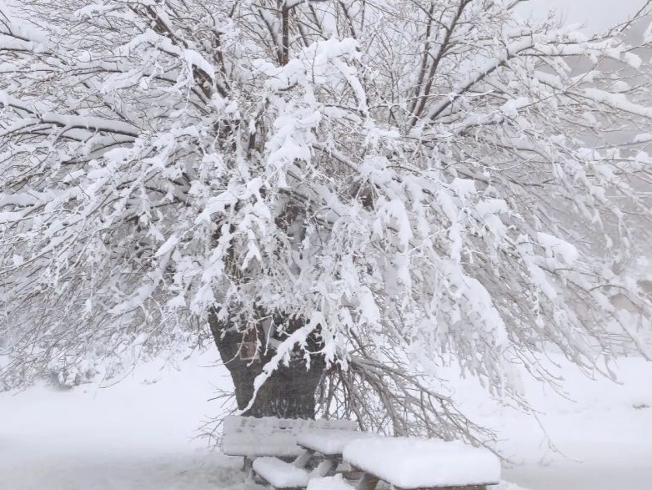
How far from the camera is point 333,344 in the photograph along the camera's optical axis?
3914mm

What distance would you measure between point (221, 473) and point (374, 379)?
1.72 m

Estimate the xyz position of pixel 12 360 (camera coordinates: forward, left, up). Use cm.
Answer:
(588, 270, -99)

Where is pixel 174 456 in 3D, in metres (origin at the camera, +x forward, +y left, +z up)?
(7.77, 1.73, -2.41)

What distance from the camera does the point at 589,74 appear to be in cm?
537

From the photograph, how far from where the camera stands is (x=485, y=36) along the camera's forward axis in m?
5.46

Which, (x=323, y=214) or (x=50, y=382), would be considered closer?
(x=323, y=214)

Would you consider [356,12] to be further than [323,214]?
Yes

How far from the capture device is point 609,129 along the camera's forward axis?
5873 mm

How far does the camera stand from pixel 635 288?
5.12 m

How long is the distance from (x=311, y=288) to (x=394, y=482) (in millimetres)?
1496

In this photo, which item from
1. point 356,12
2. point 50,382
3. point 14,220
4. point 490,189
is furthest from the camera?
point 50,382

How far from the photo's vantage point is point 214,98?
15.3ft

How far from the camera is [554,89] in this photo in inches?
215

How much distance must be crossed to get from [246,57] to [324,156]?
3.97 feet

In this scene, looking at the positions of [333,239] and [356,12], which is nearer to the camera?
[333,239]

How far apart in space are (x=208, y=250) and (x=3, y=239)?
1.34 metres

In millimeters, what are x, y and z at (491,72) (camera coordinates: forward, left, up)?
(5498, -1330, 1387)

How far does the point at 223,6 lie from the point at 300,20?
863mm

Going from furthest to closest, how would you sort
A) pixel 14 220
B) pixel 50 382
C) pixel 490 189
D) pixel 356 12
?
pixel 50 382, pixel 356 12, pixel 490 189, pixel 14 220

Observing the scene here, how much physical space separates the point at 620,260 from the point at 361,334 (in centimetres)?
222

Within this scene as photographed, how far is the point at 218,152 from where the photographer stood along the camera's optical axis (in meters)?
4.78

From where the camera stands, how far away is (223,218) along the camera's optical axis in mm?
4672
